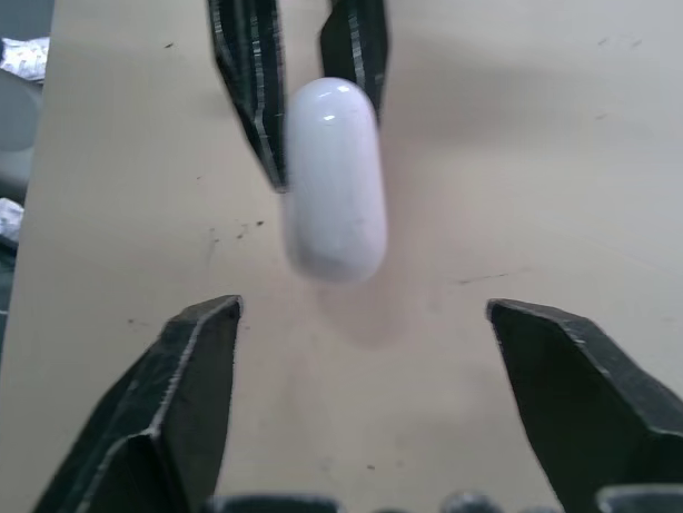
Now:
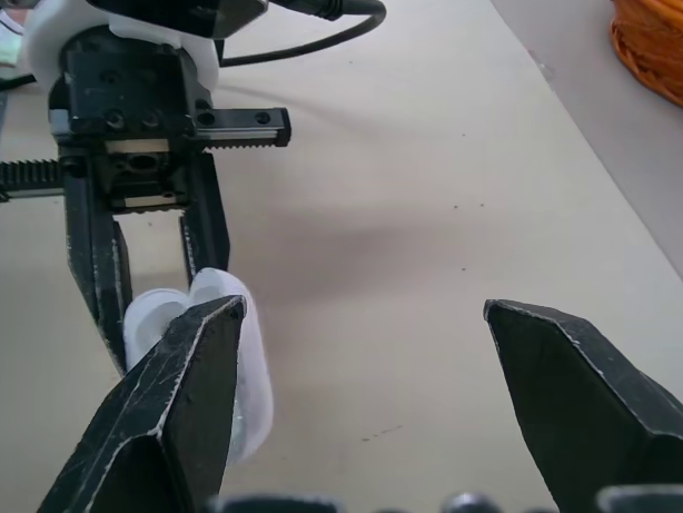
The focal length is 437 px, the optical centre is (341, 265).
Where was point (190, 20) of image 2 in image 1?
moved
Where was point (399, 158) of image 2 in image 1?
out of view
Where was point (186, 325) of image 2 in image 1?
on the gripper
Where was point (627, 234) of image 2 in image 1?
out of view
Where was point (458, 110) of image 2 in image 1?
out of view
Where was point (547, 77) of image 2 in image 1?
out of view
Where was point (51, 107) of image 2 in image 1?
out of view
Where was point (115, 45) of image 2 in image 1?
out of view
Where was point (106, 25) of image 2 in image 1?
out of view
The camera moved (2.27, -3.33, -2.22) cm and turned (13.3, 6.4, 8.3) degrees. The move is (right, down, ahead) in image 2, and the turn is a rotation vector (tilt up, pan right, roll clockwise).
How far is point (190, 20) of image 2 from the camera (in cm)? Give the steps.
In image 1: it moved, so can't triangulate
Depth: about 11.6 cm
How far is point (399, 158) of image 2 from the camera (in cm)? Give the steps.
In image 1: out of view, so can't triangulate
Depth: about 27.5 cm
